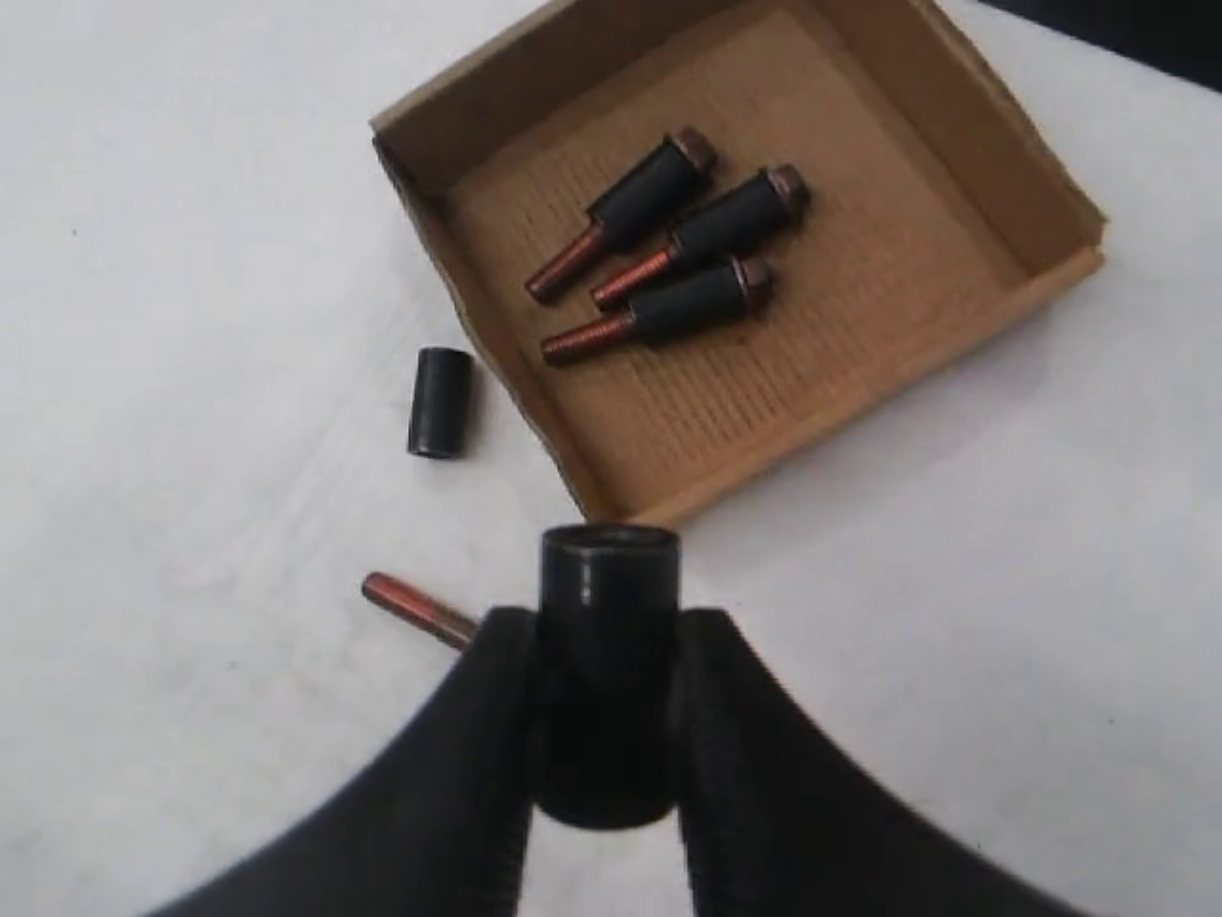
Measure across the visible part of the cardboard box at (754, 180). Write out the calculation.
True span: about 16.6 cm
Edges: (475, 345), (974, 51)
Span in pixels = sqrt((974 - 475)^2 + (345 - 51)^2) = 579 px
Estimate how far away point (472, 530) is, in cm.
30.0
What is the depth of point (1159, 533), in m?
0.271
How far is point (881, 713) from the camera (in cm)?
27.2
